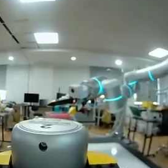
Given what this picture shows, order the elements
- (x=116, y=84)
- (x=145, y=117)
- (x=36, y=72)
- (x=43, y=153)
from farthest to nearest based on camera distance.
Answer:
(x=36, y=72) > (x=145, y=117) > (x=116, y=84) > (x=43, y=153)

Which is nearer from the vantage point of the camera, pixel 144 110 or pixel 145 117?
pixel 145 117

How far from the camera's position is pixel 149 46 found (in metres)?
3.726

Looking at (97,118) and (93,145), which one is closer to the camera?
(93,145)

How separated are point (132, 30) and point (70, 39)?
1714 mm

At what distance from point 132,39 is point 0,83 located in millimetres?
4814

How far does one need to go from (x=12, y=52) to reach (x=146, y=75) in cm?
409.6

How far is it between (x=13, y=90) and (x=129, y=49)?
434.7cm

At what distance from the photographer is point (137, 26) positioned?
2703 millimetres

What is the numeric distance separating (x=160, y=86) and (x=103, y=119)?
109.58 inches

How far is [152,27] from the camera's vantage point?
8.581 ft

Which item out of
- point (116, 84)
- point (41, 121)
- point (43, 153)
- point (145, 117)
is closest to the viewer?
point (43, 153)

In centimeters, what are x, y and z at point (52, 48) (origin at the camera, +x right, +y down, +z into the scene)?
(-96.5, -114.0, 404.5)

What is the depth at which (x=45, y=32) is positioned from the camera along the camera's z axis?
118.12 inches

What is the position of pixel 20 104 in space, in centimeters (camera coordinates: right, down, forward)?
(-219.5, 70.2, 420.2)

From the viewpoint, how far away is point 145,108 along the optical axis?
180.97 inches

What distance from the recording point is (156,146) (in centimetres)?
255.6

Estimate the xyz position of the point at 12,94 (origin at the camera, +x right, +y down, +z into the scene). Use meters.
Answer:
(-2.618, 0.359, 4.366)

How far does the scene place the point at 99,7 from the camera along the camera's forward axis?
216.5 centimetres

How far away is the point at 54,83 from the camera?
4.772 m

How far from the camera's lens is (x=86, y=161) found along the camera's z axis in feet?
0.273

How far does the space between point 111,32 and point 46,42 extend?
176.9cm

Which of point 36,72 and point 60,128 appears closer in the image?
point 60,128
